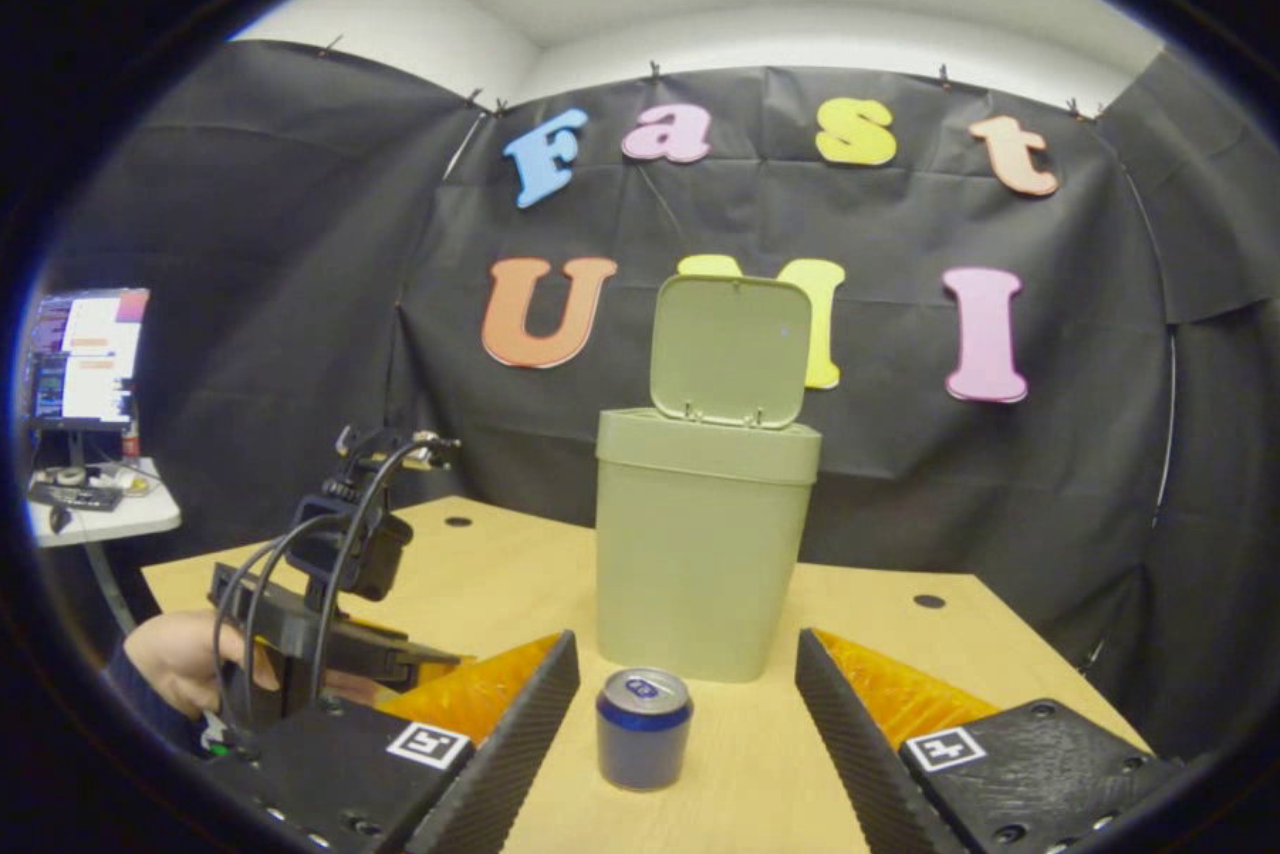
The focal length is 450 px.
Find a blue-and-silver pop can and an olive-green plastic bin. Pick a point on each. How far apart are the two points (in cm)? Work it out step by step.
Blue-and-silver pop can: pixel (642, 701), depth ≈ 24.4 cm
Olive-green plastic bin: pixel (706, 456), depth ≈ 37.9 cm
Gap across the image ≈ 18.0 cm
Depth gap = 37.9 - 24.4 = 13.5 cm
Straight-line distance = √(gap across the image² + depth gap²) = √(18.0² + 13.5²) = 22.5 cm
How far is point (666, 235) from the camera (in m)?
0.910
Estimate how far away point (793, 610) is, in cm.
59.6
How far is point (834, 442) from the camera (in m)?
0.829
